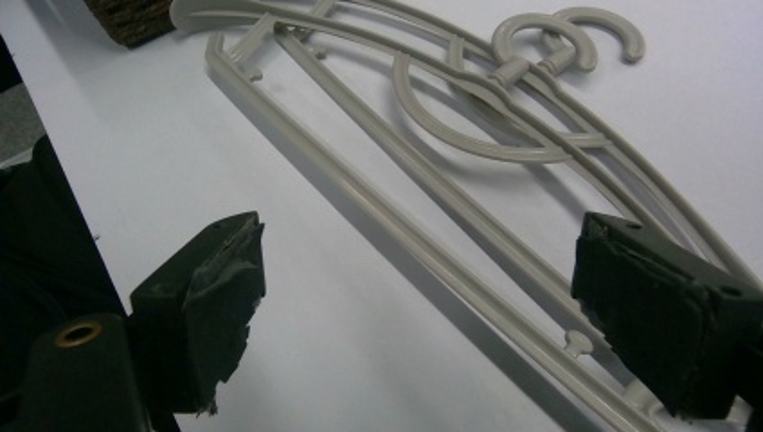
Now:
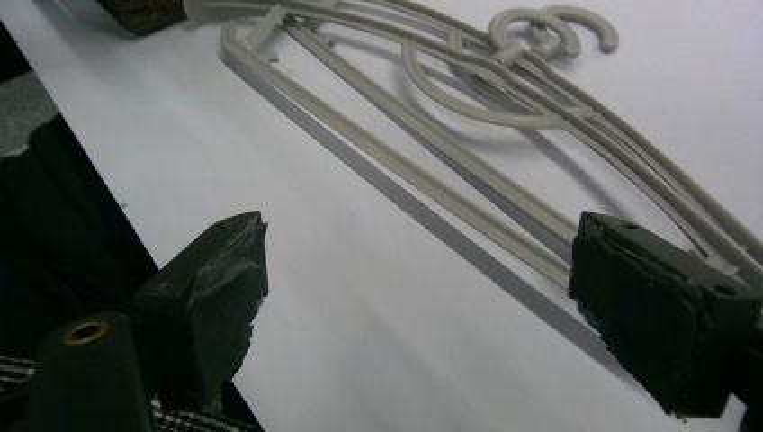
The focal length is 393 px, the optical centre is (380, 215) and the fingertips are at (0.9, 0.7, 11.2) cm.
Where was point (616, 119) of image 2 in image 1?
[629, 150]
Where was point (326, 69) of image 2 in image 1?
[315, 84]
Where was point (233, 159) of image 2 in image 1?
[208, 187]
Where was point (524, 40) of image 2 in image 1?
[534, 49]
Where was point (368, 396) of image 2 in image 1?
out of view
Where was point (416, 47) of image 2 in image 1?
[410, 62]
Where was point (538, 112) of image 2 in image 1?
[539, 142]
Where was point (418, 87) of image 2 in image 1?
[407, 113]
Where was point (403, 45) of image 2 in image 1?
[396, 61]
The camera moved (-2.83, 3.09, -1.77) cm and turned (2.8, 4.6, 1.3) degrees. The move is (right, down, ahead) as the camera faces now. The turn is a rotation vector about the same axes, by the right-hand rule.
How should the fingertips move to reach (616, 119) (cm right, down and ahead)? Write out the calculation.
In image 1: (629, 150)
Lens distortion: small
Corrected for the turn = (629, 150) rotated by (-2.8, -4.6, -1.3) degrees = (584, 167)
Shift in y = 167 - 119 = 48 px
Pixels from centre = 167 - 215 = -48 px
Depth = (focal length * move down - pixels from centre * move ahead) / shift = (393 * 3.09 - (-48) * (-1.77)) / 48 = (1214.37 - 84.96) / 48 = 1129.41 / 48 = 23.5 cm
Right of the camera = (x - centre x) * depth / focal length = (616 - 380) * 23.5 / 393 = 14.1 cm
Down from the camera = (y - centre y) * depth / focal length = (119 - 215) * 23.5 / 393 = -5.7 cm
From the fingertips = (right, down, depth) - fingertips = (14.1, -5.7, 23.5) - (0.9, 0.7, 11.2) = (13.2, -6.4, 12.3) cm
Between the fingers? no
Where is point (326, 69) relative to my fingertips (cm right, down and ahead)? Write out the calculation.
In image 1: (315, 84)
Lens distortion: small
Corrected for the turn = (315, 84) rotated by (-2.8, -4.6, -1.3) degrees = (281, 105)
Shift in x = 281 - 326 = -45 px
Pixels from centre = 281 - 380 = -99 px
Depth = (focal length * move right - pixels from centre * move ahead) / shift = (393 * (-2.83) - (-99) * (-1.77)) / (-45) = (-1112.19 - 175.23) / (-45) = -1287.42 / (-45) = 28.6 cm
Right of the camera = (x - centre x) * depth / focal length = (326 - 380) * 28.6 / 393 = -3.9 cm
Down from the camera = (y - centre y) * depth / focal length = (69 - 215) * 28.6 / 393 = -10.6 cm
From the fingertips = (right, down, depth) - fingertips = (-3.9, -10.6, 28.6) - (0.9, 0.7, 11.2) = (-4.8, -11.3, 17.4) cm
Between the fingers? no
